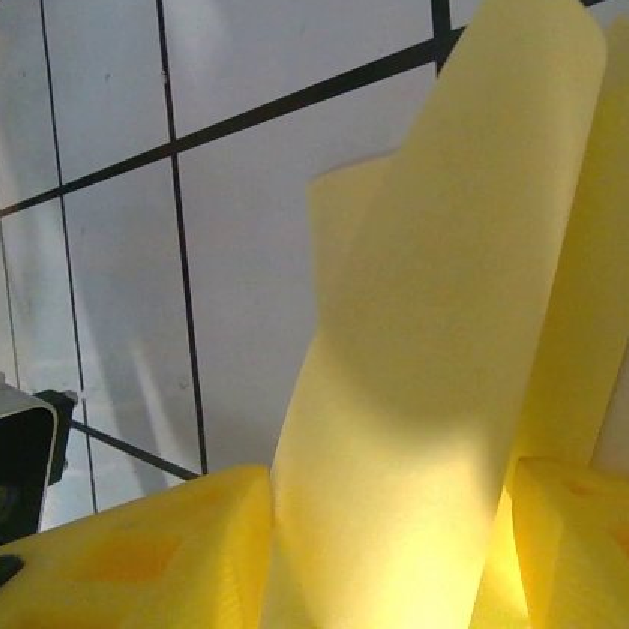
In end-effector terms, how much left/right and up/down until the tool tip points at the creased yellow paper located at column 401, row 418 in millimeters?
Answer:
2 millimeters to the right; 13 millimeters up
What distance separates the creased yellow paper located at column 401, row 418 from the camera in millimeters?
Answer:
Approx. 89 millimeters
